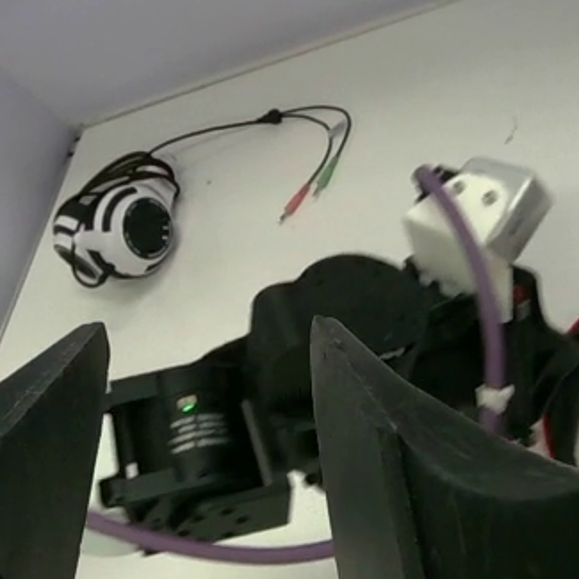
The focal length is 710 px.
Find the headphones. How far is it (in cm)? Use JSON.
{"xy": [113, 232], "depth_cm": 72.0}
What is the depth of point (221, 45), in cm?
87.3
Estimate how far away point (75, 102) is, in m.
1.062
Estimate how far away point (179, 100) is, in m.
0.934
